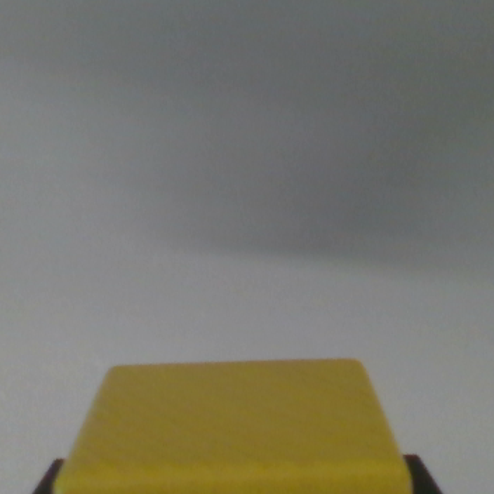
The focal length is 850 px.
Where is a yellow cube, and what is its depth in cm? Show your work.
Pixel: (229, 439)
Edges: (76, 439), (393, 439)
Apparent span = 393 − 76 = 317 px
Real span ≈ 4.3 cm
Distance from the camera = focal length × real span / apparent span = 850 × 4.3 / 317 = 11.5 cm
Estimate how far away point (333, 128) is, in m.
0.239
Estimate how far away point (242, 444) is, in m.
0.116
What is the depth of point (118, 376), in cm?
14.0
